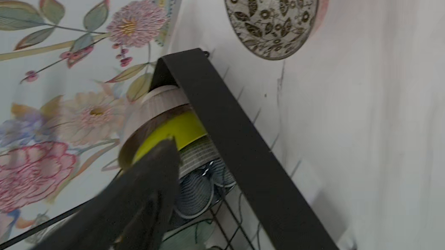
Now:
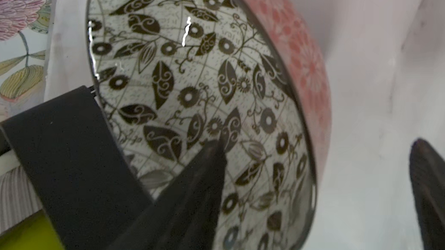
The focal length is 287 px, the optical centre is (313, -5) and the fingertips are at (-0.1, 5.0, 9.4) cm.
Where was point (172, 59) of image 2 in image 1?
out of view
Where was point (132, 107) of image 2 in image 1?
[239, 13]
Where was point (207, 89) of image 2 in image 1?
[274, 11]
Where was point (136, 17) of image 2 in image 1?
out of view
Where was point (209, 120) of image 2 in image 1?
[275, 25]
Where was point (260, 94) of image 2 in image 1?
[300, 6]
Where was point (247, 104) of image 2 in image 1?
[294, 13]
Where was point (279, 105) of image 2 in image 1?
[310, 7]
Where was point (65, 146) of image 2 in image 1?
[193, 70]
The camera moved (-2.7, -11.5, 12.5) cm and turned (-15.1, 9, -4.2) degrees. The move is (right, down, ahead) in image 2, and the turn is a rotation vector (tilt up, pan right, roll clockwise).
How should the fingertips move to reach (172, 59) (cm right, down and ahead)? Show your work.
In image 1: out of view, so can't triangulate
Estimated depth ≈ 15.2 cm
Right of the camera ≈ -7.4 cm
Down from the camera ≈ 3.2 cm
From the fingertips = (right, down, depth) - fingertips = (-7.4, 3.2, 15.2) - (-0.1, 5.0, 9.4) = (-7.3, -1.8, 5.8) cm
Would the fingertips close on that exact spot? no
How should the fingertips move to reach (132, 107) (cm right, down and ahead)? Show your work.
In image 1: (239, 13)
Lens distortion: small
With the camera's turn undone = (239, 13) rotated by (15.1, -9, 4.2) degrees = (188, -72)
Parallax in y = -72 - 107 = -179 px
Pixels from centre = -72 - (-5) = -67 px
Depth = (focal length * move down - pixels from centre * move ahead) / parallax = (287 * (-11.5) - (-67) * 12.5) / (-179) = (-3300.5 - (-837.5)) / (-179) = -2463 / (-179) = 13.8 cm
Right of the camera ≈ -8.7 cm
Down from the camera ≈ 5.1 cm
From the fingertips = (right, down, depth) - fingertips = (-8.7, 5.1, 13.8) - (-0.1, 5.0, 9.4) = (-8.6, 0.1, 4.4) cm
Would the fingertips close on that exact spot? no
